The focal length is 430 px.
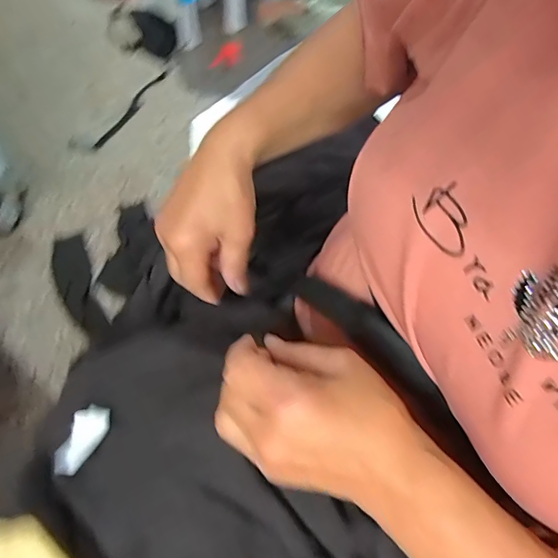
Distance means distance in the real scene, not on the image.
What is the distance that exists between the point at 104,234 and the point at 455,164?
3.810ft

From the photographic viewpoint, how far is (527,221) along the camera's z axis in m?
0.182

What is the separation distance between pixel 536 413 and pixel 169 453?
239 mm

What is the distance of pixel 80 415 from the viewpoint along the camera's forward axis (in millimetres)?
327

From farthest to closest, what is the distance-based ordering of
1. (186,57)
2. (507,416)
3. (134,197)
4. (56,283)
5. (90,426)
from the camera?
(186,57)
(134,197)
(56,283)
(90,426)
(507,416)

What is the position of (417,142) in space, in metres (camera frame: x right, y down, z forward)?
(0.069, -0.069, 0.218)

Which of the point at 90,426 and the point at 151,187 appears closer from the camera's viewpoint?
the point at 90,426

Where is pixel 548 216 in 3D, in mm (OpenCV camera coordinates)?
(109, -25, 176)

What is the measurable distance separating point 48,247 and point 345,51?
1121 millimetres

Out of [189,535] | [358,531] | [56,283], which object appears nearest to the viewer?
[358,531]

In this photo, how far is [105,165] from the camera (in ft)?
4.296

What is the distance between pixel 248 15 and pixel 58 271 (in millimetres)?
1285

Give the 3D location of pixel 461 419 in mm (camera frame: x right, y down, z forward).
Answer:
(94, 72, 224)

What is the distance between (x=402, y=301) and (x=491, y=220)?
0.065 metres

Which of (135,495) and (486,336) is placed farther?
(135,495)

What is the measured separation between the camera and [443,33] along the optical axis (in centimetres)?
23.1

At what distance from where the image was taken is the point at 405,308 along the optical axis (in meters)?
0.237

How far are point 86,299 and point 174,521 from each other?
94.3 cm

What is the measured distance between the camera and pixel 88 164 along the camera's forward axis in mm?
1308

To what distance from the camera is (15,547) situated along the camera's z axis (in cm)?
26.7

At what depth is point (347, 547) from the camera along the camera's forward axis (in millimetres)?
263

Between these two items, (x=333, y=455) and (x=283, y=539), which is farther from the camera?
(x=283, y=539)

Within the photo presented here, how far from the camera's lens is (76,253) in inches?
46.20
